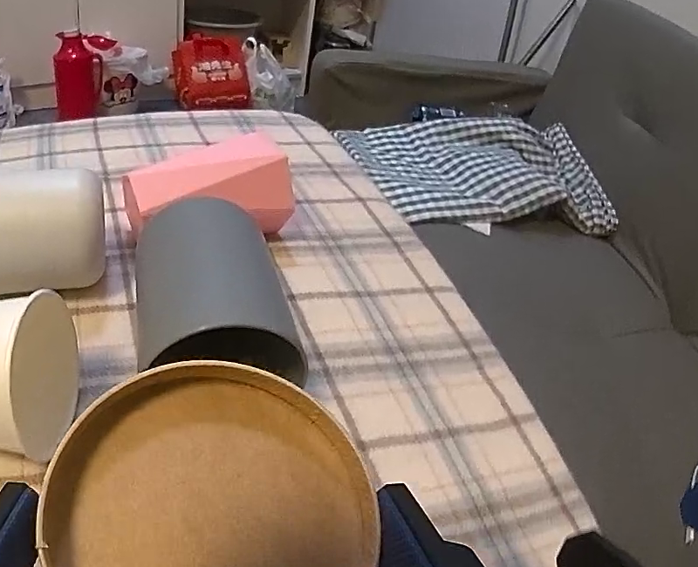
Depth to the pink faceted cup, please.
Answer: 308 mm
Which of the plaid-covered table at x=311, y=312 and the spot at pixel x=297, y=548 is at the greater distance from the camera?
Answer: the plaid-covered table at x=311, y=312
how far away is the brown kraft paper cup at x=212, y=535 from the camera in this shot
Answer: 102 mm
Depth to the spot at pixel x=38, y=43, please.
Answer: 1474 mm
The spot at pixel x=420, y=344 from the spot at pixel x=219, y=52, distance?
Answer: 1629 mm
